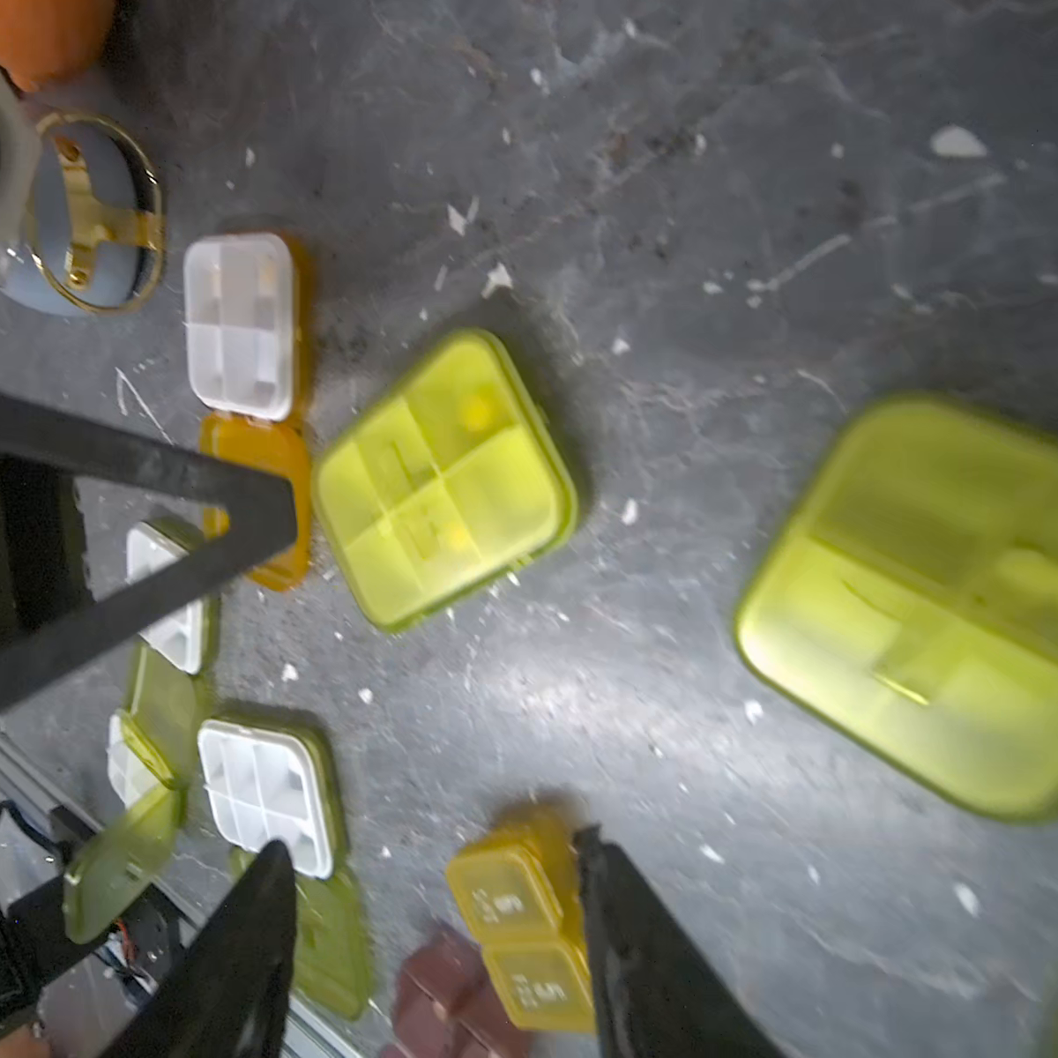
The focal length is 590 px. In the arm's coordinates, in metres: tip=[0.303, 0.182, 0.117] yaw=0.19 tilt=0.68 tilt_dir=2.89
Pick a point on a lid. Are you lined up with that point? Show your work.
Lid: pixel (999, 597)
Going straight down, the gripper lands at: (663, 650)
Offset right in the picture ≈ 0.071 m
Offset up in the picture ≈ 0.033 m
Picture right, in the arm's axes = (cos(yaw), sin(yaw)) = (cos(0.19), sin(0.19)) = (0.982, 0.189)
Picture up, in the arm's axes = (-sin(yaw), cos(yaw)) = (-0.189, 0.982)
Move = offset right × picture right + offset up × picture up = 0.071 × (0.982, 0.189) + 0.033 × (-0.189, 0.982) = (0.063, 0.046) m
Goal = tip + move = (0.303, 0.182) + (0.063, 0.046) = (0.366, 0.228) m
Length of the move = √(0.063² + 0.046²) = 0.078 m
Lined up (within 0.02 m)? 0.078 ≥ 0.02, so no
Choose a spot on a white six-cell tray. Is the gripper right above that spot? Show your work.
White six-cell tray: pixel (258, 765)
Going straight down, the gripper lands at: (663, 650)
Offset right in the picture ≈ -0.183 m
Offset up in the picture ≈ -0.094 m
Picture right, in the arm's axes = (cos(yaw), sin(yaw)) = (cos(0.19), sin(0.19)) = (0.982, 0.189)
Picture up, in the arm's axes = (-sin(yaw), cos(yaw)) = (-0.189, 0.982)
Move = offset right × picture right + offset up × picture up = -0.183 × (0.982, 0.189) + (-0.094) × (-0.189, 0.982) = (-0.162, -0.127) m
Goal = tip + move = (0.303, 0.182) + (-0.162, -0.127) = (0.141, 0.055) m
Length of the move = √((-0.162)² + (-0.127)²) = 0.206 m
Lined up (within 0.02 m)? 0.206 ≥ 0.02, so no
